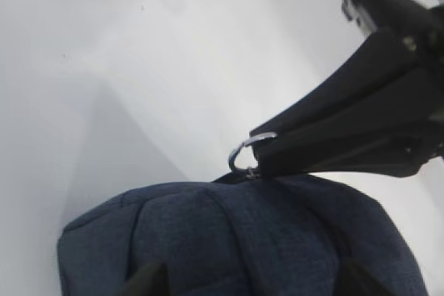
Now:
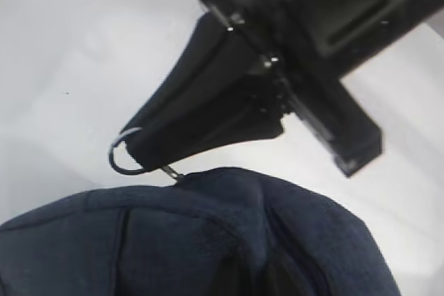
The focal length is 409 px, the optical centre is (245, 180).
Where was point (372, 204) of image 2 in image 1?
[397, 206]
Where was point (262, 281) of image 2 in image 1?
on the gripper
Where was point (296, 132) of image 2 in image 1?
hidden
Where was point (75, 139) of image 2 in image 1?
[133, 38]
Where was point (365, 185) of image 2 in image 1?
[395, 185]
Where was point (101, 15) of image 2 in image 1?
out of view
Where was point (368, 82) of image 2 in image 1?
hidden
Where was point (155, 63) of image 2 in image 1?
out of view
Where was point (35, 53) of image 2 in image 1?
out of view
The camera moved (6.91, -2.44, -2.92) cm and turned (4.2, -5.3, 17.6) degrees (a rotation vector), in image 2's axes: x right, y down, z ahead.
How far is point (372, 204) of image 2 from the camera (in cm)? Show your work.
Match in image 1: (397, 206)
Lens distortion: small
Without the rotation = (397, 206) rotated by (-4.2, 5.3, -17.6) degrees = (447, 182)
Disparity in x = 447 − 372 = 75 px
Pixels from centre = 447 − 245 = 202 px
Depth = (focal length × move right − pixels from centre × move ahead) / disparity = (409 × 6.91 − 202 × (-2.92)) / 75 = (2826.19 − (-589.84)) / 75 = 3416.03 / 75 = 45.5 cm
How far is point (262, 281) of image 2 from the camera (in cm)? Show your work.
Match in image 1: it moves with the camera, so can't triangulate
Depth ≈ 10.2 cm
